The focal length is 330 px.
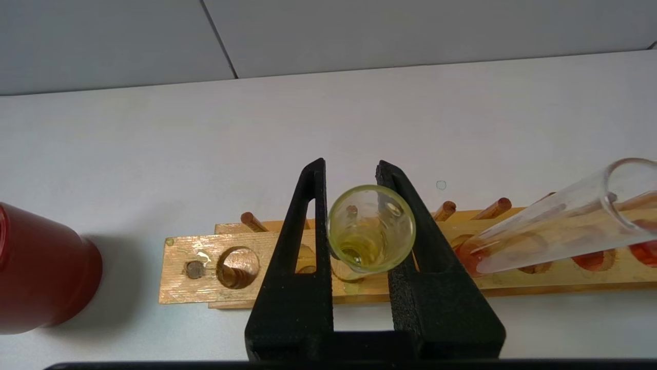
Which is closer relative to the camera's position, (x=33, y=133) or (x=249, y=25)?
(x=249, y=25)

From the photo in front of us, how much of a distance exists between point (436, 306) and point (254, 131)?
0.892ft

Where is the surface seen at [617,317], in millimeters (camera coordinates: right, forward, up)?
(206, 231, -95)

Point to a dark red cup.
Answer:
(40, 272)

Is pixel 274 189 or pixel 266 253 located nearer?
pixel 266 253

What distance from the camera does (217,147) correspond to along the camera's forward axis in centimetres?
31.3

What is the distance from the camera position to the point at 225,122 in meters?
0.324

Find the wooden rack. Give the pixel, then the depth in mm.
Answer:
(197, 287), 172 mm

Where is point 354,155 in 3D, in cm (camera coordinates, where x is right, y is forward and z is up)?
(2.6, 29.9, 2.4)

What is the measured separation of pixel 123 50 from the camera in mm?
303

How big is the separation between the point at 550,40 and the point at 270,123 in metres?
0.277

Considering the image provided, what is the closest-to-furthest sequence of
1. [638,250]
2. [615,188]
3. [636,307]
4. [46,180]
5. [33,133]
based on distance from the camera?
[615,188], [638,250], [636,307], [46,180], [33,133]

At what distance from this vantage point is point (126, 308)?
0.257 meters

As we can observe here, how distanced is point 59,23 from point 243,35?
0.151 metres

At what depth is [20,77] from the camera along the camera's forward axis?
333mm

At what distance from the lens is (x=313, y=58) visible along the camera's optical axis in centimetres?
32.1

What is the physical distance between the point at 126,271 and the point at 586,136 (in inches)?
16.20

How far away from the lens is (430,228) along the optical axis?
0.094 m

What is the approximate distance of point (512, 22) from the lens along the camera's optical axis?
0.289 meters
